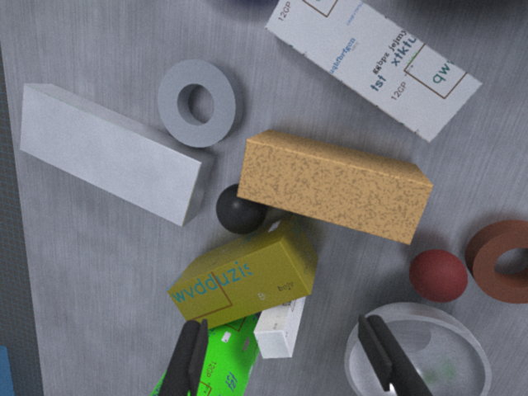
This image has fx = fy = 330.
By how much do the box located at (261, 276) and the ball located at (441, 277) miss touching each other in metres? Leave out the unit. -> 0.072
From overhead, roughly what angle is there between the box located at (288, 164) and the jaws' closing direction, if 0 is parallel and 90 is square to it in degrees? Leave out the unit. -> 12
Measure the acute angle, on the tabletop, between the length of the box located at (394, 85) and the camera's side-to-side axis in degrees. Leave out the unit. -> 33
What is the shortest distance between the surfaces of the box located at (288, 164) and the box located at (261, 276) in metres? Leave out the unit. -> 0.025
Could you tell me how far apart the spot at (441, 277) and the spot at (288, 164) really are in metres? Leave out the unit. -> 0.136
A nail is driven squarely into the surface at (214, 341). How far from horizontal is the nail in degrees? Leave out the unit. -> 0
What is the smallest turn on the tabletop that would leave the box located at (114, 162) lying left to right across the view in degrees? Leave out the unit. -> 21
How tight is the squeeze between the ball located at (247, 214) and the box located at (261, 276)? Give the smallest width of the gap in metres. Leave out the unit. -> 0.006
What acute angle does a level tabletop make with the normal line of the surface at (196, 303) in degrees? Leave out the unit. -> 90
